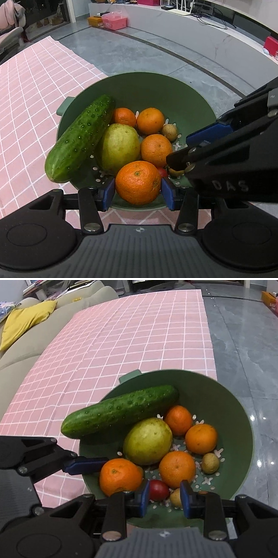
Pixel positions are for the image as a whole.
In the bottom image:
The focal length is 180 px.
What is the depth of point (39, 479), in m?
0.129
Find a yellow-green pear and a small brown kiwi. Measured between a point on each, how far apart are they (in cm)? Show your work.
Yellow-green pear: at (147, 440), depth ≈ 21.2 cm
Small brown kiwi: at (210, 463), depth ≈ 22.2 cm
Difference across the image ≈ 8.3 cm
Depth difference = 22.2 - 21.2 = 1.0 cm
Distance = √(difference across the image² + depth difference²) = √(8.3² + 1.0²) = 8.4 cm
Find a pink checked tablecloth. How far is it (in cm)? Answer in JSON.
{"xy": [120, 340], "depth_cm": 43.7}
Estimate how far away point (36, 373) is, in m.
0.459
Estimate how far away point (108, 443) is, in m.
0.240
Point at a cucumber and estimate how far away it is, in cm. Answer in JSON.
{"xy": [120, 412], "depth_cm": 19.8}
